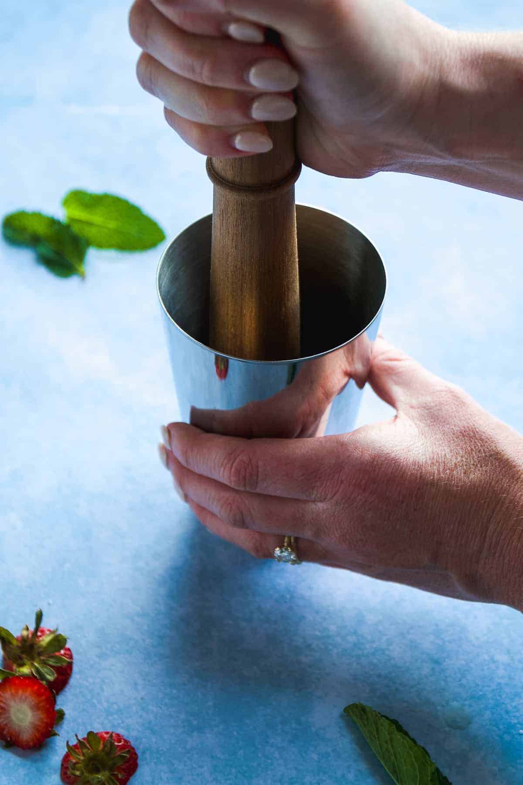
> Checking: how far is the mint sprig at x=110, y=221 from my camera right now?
67.3 cm
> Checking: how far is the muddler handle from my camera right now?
46.9 cm
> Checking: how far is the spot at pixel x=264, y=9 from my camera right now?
38.9 cm
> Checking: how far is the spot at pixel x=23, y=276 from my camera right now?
64.9 cm
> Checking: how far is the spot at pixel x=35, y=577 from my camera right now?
53.0 cm
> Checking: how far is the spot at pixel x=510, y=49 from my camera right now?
46.8 cm
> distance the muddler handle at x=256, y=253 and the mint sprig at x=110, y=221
22.1 cm
